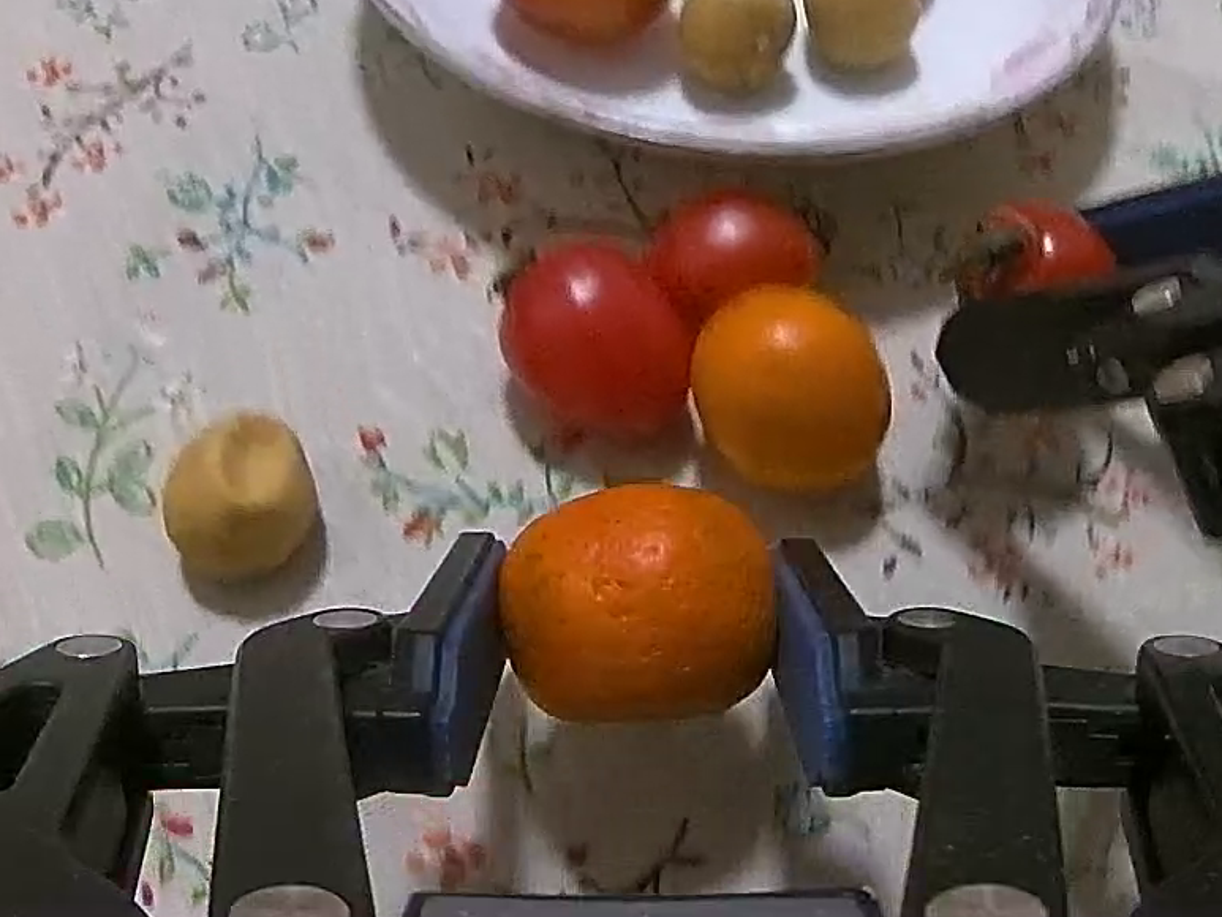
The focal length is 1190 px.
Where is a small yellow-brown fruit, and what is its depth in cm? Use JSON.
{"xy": [239, 490], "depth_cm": 17.7}
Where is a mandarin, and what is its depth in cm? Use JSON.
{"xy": [634, 596], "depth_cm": 13.3}
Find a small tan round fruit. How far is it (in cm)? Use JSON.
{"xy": [740, 19], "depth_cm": 23.7}
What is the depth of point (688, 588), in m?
0.134
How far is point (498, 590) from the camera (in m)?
0.140
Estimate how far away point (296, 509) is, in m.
0.182
